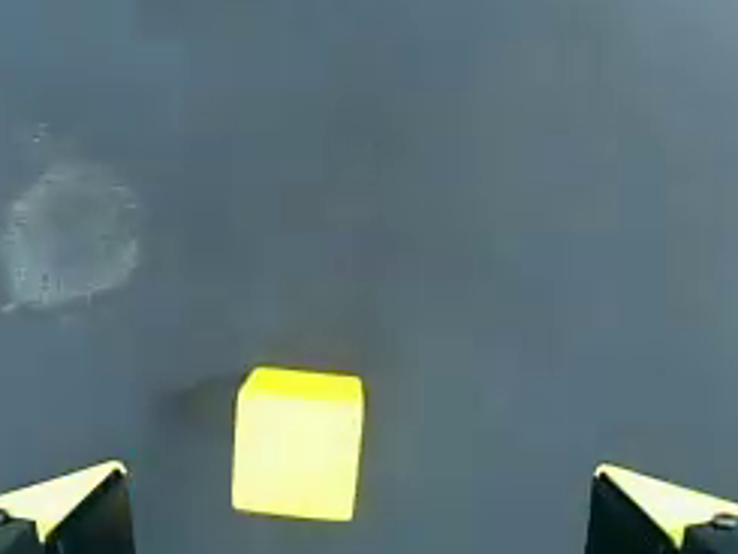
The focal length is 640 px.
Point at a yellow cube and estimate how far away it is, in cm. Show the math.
Position in the image: (299, 420)
Opposite edges: (237, 438), (357, 449)
Span in the image = sqrt((357 - 237)**2 + (449 - 438)**2) = 121 px
Actual span ~ 2.9 cm
Distance from the camera = focal length * actual span / span in the image = 640 * 2.9 / 121 = 15.3 cm
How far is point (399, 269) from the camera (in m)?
0.175
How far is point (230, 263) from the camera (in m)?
0.174
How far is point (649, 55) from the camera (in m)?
0.177
